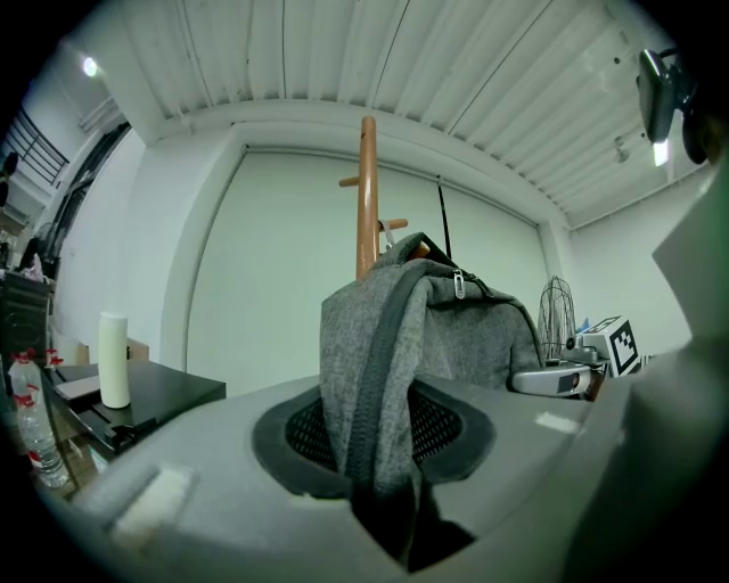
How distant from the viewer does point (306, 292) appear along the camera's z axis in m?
0.938

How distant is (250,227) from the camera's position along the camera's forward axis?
3.068ft

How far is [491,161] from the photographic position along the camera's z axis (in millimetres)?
1256

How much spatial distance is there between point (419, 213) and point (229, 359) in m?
1.603

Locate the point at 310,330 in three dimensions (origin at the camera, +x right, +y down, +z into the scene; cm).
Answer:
(-30.2, 21.8, 90.0)

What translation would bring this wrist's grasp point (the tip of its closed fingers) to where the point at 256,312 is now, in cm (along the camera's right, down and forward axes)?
(-61.0, 6.7, 74.6)

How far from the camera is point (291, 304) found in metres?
0.905

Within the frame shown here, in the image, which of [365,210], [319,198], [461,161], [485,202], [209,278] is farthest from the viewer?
[485,202]

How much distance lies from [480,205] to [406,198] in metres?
0.897

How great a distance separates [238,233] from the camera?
911 millimetres

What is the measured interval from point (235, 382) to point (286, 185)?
1303 mm

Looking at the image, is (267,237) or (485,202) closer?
(267,237)

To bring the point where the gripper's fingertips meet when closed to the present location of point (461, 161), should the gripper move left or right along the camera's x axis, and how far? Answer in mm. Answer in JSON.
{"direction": "right", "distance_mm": 867}

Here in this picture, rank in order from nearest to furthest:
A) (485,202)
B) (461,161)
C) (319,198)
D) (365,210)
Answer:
1. (365,210)
2. (319,198)
3. (461,161)
4. (485,202)

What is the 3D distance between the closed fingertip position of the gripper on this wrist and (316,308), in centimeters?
86.7

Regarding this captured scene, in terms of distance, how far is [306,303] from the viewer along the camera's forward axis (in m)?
0.926

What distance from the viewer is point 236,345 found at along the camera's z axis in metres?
0.796

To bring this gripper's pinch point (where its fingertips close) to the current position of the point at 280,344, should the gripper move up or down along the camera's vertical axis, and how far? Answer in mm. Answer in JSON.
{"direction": "down", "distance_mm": 236}

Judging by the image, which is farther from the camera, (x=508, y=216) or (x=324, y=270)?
(x=508, y=216)

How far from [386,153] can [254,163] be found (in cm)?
106.7

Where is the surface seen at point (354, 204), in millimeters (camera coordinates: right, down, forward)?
(-77, -605, 1126)

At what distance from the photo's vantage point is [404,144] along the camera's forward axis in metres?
1.122

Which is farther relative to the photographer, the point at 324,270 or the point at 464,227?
the point at 464,227

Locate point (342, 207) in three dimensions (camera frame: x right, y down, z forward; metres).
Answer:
(-0.160, -0.567, 1.099)

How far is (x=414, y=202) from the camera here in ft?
4.117

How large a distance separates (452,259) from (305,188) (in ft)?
3.923

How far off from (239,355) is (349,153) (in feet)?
5.384
